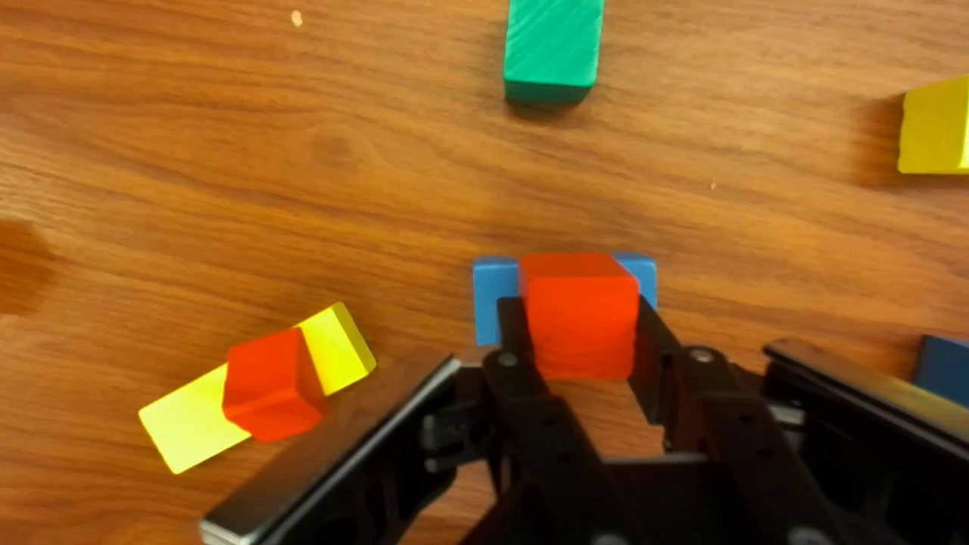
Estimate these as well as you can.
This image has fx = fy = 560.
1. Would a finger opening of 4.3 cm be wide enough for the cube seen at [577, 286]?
Yep.
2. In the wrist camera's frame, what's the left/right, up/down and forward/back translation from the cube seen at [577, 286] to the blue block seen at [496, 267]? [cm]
Left 2.0 cm, up 0.5 cm, forward 3.2 cm.
